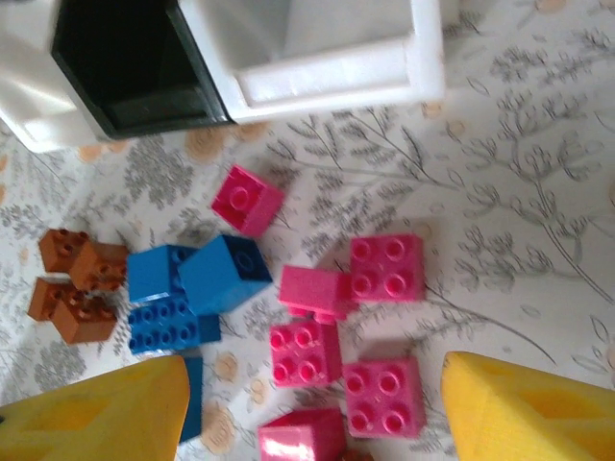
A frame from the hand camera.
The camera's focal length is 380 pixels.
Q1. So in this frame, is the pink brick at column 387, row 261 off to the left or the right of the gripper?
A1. Right.

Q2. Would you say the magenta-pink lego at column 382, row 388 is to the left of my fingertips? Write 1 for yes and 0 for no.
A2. 0

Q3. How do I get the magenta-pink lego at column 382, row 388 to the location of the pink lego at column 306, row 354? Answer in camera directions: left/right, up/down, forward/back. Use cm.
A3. Left by 3.4 cm, up by 0.7 cm and forward by 2.5 cm.

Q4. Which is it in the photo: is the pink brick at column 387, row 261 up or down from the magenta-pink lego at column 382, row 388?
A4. Up.

